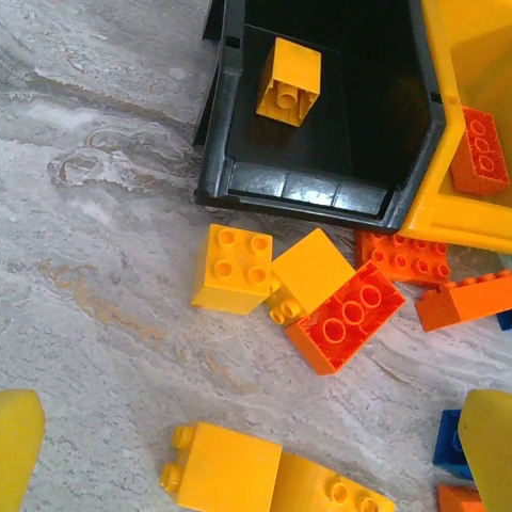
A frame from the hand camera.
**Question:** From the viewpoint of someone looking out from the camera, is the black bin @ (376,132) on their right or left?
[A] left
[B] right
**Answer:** B

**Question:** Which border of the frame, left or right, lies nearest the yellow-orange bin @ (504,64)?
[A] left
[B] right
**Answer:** B

